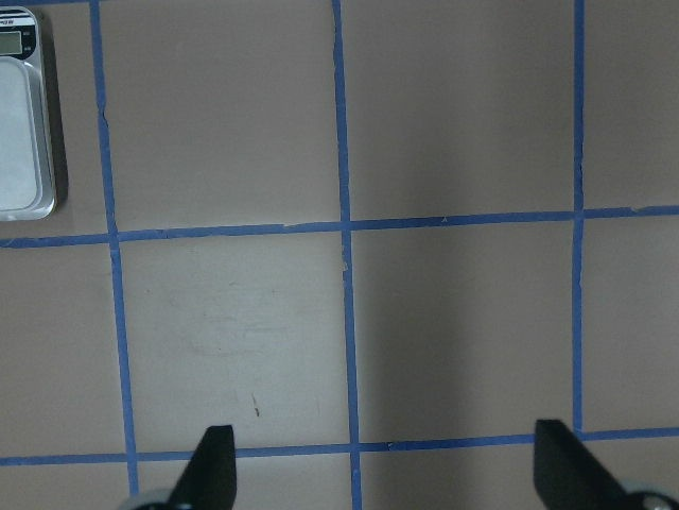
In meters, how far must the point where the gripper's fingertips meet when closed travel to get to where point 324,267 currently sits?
0.352

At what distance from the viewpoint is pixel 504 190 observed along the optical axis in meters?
0.501

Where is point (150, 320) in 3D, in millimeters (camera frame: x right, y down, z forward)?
(-203, 69, 512)

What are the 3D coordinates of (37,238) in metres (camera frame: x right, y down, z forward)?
(-0.315, -0.016, 0.503)

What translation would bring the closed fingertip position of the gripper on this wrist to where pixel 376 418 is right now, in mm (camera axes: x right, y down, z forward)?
(22, 116, 363)

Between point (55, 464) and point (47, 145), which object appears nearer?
point (47, 145)

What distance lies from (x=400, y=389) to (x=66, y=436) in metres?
0.361

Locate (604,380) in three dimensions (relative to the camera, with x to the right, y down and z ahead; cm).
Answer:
(27.6, 13.5, 52.1)

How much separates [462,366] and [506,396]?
5.9 cm

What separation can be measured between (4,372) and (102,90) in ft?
1.024

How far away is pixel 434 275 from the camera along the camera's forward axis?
50.9cm

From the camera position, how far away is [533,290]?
51.1 cm

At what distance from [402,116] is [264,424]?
35.2 cm

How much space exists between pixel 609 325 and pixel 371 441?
0.279 metres

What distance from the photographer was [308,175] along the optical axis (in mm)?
499

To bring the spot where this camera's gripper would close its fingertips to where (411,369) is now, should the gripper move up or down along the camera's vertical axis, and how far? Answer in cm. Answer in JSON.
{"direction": "down", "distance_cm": 6.3}

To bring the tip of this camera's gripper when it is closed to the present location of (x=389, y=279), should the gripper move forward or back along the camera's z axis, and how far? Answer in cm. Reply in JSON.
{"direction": "forward", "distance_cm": 34.9}

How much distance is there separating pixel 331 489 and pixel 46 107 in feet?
1.603

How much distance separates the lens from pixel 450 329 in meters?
0.515

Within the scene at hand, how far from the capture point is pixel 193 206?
1.646ft

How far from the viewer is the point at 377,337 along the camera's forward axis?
1.690ft

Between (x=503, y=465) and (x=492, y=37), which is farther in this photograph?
(x=503, y=465)

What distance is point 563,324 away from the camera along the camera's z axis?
515mm

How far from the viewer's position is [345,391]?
52.0 cm
